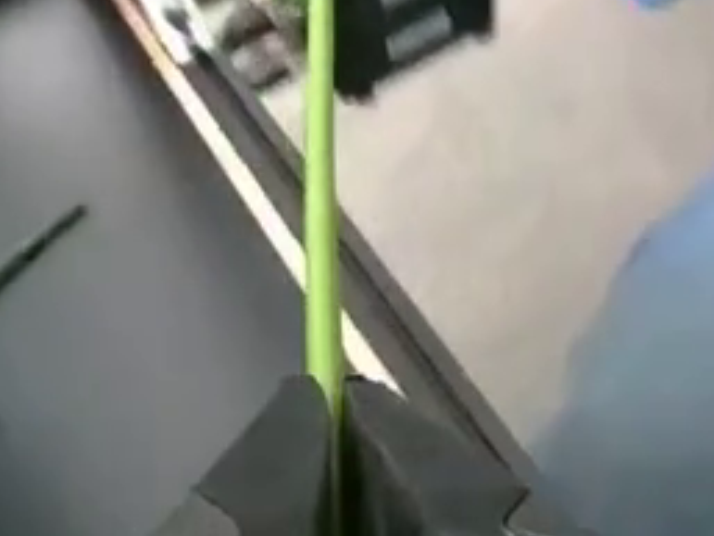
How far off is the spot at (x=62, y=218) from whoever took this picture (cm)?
33.8 cm
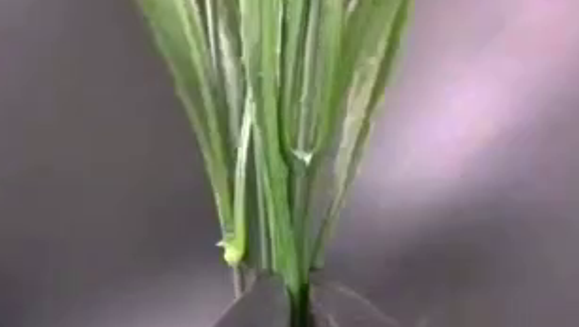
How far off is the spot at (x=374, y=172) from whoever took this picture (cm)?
17.9 cm
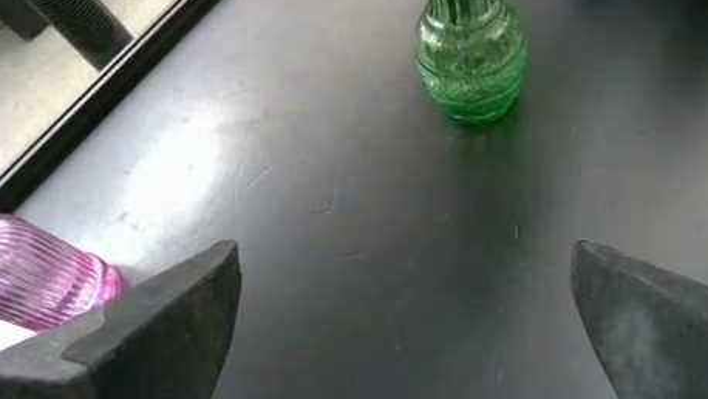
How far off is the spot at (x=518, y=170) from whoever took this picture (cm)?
32.4 cm
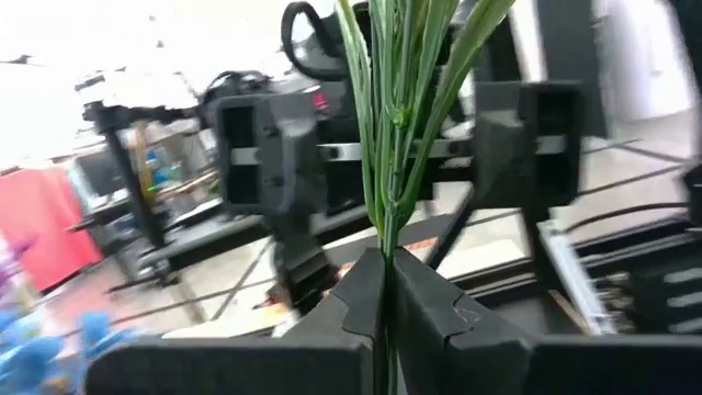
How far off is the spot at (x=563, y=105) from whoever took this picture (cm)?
17.2 cm
